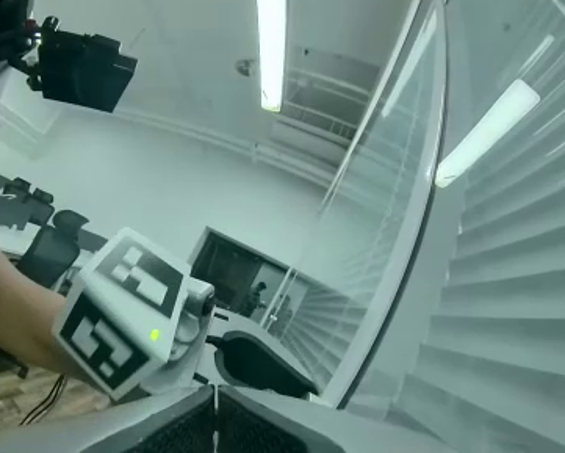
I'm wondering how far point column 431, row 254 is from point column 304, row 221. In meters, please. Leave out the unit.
3.159
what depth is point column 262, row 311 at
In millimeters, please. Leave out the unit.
3123
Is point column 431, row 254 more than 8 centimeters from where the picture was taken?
Yes
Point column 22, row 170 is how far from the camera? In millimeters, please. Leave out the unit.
3015
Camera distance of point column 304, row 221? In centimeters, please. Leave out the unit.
335.3
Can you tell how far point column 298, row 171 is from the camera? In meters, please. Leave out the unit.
3.123
